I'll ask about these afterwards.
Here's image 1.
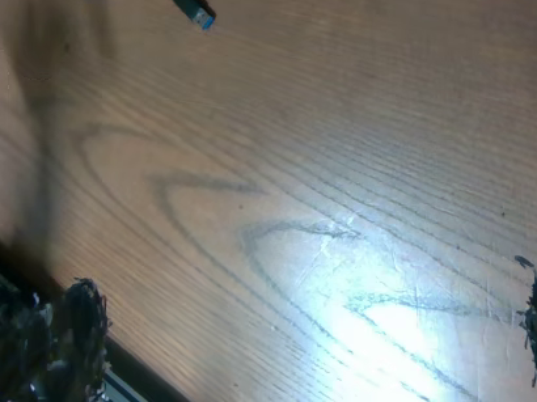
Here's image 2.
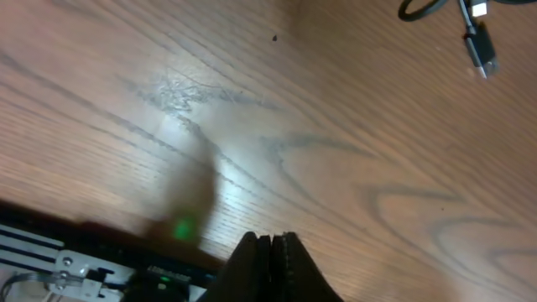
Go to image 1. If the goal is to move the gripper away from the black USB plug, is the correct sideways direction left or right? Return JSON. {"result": "right"}
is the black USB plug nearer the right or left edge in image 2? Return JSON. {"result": "right"}
